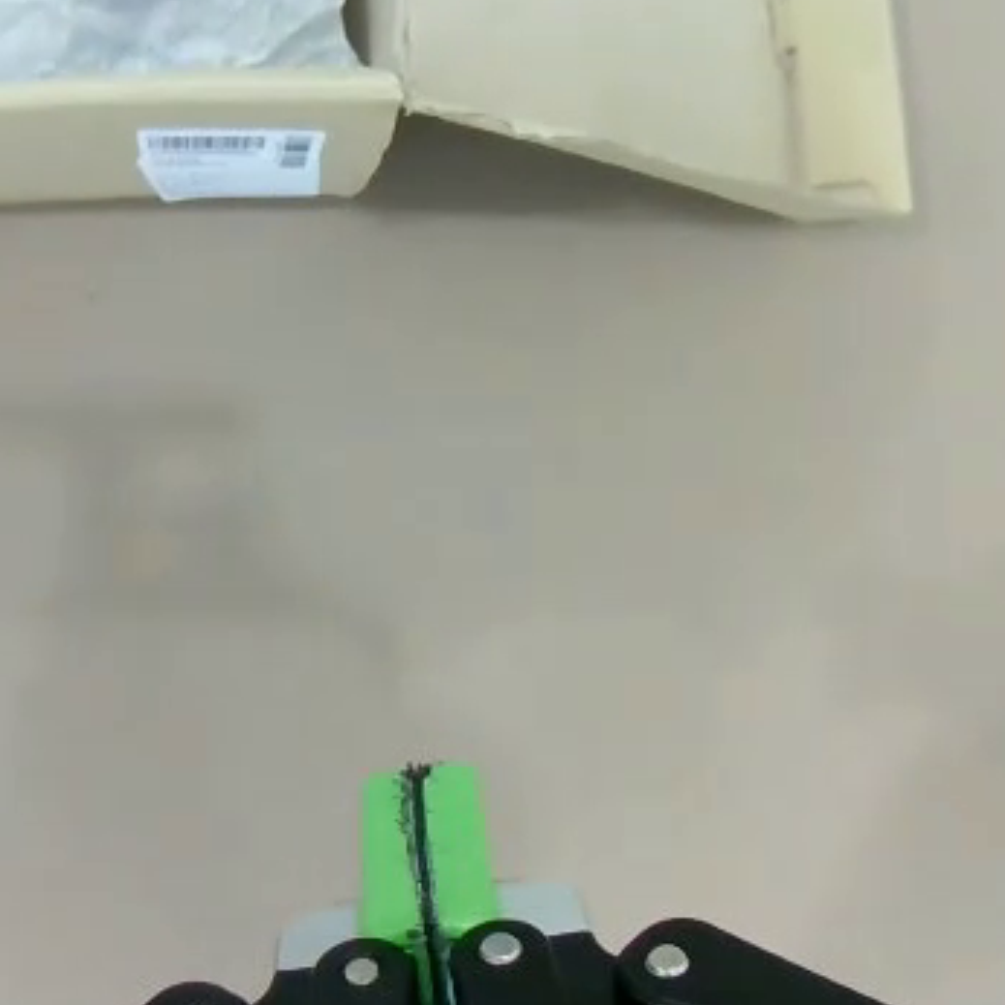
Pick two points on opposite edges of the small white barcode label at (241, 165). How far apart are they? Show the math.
Actual size ≈ 5.2 cm
Endpoints: (137, 165), (320, 165)
Apparent size = 320 − 137 = 183 px
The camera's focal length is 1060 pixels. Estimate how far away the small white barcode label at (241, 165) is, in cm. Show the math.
Distance from the camera = focal length × actual size / apparent size = 1060 × 5.2 / 183 = 30.1 cm
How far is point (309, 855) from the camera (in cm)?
37.9
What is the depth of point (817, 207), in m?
0.342
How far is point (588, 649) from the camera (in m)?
0.385
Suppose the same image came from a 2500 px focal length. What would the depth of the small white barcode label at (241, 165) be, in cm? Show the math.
Distance from the camera = focal length × actual size / apparent size = 2500 × 5.2 / 183 = 71.0 cm
